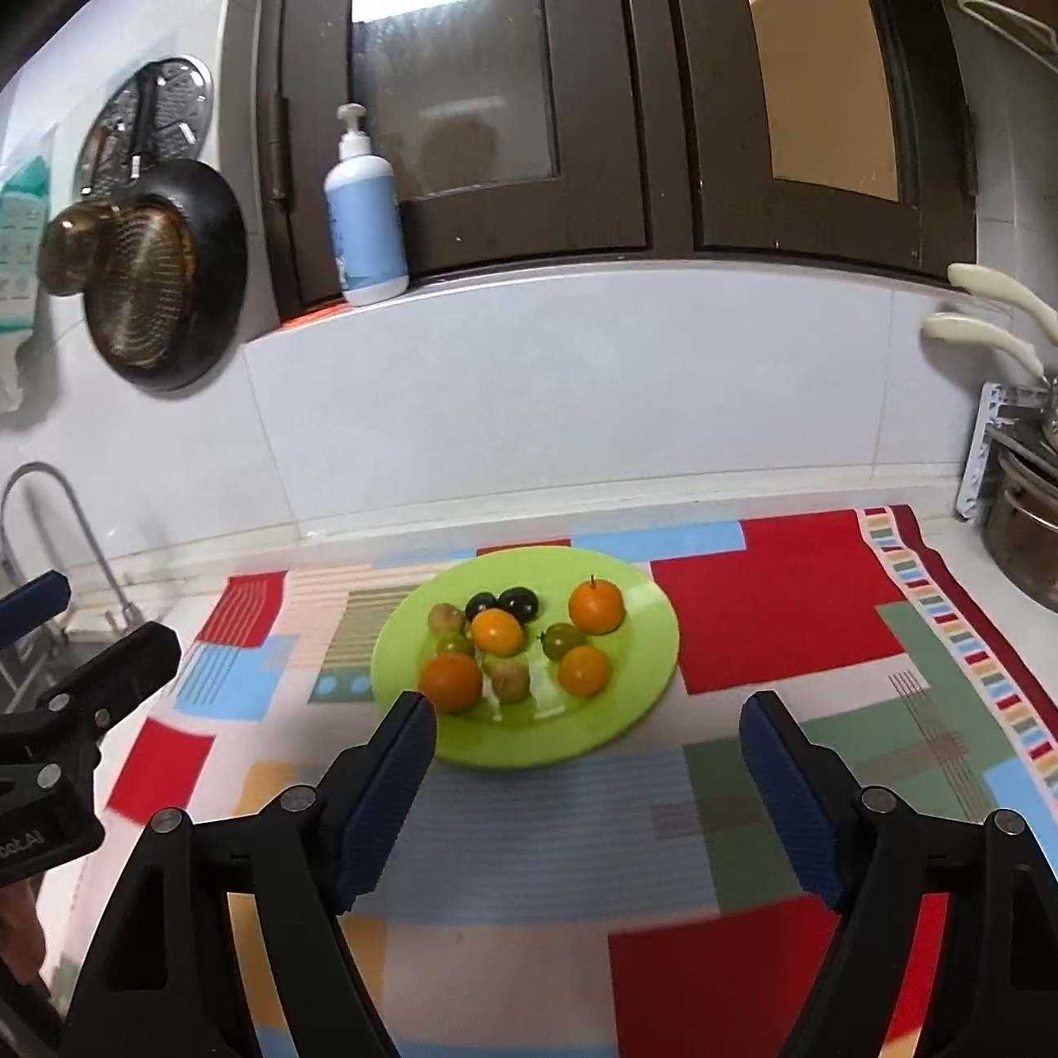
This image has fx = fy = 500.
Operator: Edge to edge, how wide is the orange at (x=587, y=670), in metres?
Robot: 0.032 metres wide.
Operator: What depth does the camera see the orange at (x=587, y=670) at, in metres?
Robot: It's about 0.300 metres away.
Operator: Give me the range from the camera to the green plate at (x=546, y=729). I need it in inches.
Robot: Somewhere near 11.2 inches.
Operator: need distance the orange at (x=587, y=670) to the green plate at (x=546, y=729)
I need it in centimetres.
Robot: roughly 4.4 centimetres
